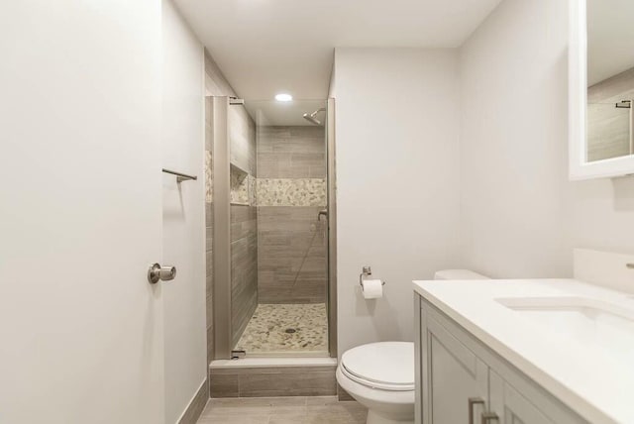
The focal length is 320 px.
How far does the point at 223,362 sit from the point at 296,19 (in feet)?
6.87

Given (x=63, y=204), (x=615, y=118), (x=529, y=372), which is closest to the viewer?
(x=529, y=372)

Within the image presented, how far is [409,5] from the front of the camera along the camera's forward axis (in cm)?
163

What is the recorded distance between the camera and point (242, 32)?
73.4 inches

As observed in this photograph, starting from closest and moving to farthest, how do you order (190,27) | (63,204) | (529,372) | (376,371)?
(529,372), (63,204), (376,371), (190,27)

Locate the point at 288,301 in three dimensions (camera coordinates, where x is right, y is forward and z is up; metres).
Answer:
(-0.27, 3.08, -0.86)

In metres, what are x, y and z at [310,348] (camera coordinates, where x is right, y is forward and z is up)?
(-0.05, 2.25, -0.95)

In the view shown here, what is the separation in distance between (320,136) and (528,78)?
139cm

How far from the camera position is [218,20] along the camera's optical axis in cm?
174

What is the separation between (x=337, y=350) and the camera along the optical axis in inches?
80.4

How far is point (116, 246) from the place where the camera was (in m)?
0.79

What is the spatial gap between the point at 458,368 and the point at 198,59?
202 centimetres

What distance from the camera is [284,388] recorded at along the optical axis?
2.01 meters

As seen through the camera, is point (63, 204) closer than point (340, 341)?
Yes

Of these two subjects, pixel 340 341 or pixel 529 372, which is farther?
pixel 340 341

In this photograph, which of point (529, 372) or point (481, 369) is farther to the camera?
point (481, 369)

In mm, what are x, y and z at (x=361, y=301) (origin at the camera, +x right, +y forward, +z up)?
(279, 2039, -567)

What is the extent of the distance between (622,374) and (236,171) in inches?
88.5

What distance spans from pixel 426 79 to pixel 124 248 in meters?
1.96

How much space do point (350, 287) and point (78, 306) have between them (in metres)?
1.56

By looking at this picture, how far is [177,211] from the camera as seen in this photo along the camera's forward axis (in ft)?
5.33

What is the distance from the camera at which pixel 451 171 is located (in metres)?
2.07

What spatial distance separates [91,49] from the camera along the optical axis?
0.71m
